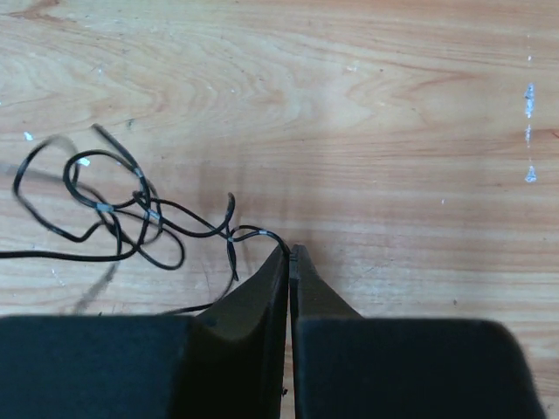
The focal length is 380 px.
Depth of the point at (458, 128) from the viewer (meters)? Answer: 0.15 meters
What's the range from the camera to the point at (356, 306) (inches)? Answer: 6 inches
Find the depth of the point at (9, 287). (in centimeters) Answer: 16 centimeters
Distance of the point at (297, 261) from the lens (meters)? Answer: 0.12 meters
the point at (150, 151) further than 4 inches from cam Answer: yes
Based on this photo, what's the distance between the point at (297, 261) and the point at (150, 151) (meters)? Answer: 0.08 meters
